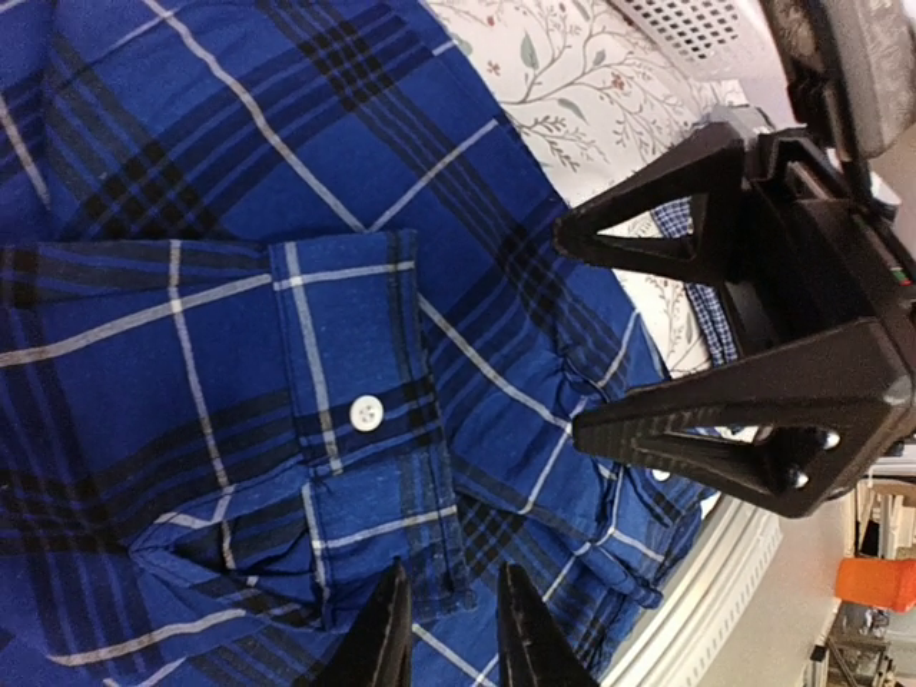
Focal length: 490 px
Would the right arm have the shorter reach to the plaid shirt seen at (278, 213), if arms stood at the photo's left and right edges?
no
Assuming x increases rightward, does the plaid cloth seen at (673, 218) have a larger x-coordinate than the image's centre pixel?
yes
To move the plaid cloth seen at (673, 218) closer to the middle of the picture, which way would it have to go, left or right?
left
